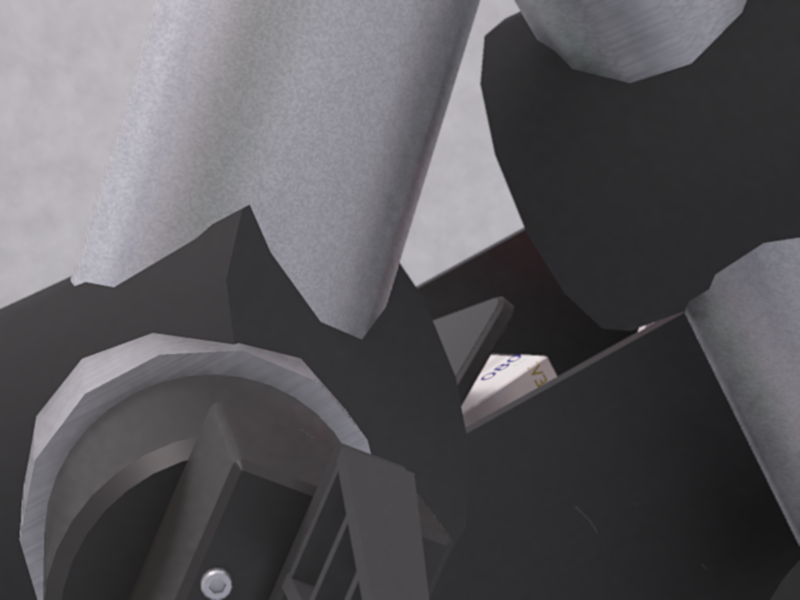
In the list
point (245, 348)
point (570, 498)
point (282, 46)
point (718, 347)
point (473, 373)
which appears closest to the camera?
point (245, 348)

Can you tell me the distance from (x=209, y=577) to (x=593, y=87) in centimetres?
23.2

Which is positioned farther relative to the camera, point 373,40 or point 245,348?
point 373,40

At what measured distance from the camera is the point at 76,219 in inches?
140.70

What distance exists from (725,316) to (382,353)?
4.43 inches

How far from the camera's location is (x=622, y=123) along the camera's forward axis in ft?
1.47

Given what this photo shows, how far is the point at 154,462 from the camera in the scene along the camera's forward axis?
30.2cm

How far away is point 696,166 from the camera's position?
1.455 feet

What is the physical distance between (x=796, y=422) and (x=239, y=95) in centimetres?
19.3

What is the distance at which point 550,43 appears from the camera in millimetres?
462

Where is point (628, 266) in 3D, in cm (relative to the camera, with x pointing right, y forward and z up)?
(6.3, 46.5, 0.9)

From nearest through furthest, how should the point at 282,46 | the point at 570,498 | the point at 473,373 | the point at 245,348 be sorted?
the point at 245,348 → the point at 282,46 → the point at 570,498 → the point at 473,373

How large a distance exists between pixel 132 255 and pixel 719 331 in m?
0.18

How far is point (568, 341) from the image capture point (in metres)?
0.85

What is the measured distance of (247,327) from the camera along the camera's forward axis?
37.0 centimetres

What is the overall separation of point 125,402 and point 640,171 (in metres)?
0.17

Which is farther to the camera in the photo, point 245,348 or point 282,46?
point 282,46

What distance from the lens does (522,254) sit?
0.84 m

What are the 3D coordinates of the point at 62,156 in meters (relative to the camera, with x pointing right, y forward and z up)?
(-0.713, 3.541, 0.303)

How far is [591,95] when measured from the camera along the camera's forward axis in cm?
45.3

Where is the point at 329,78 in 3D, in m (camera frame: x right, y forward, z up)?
(-0.016, 0.389, 0.051)

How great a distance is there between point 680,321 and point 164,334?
0.27 m
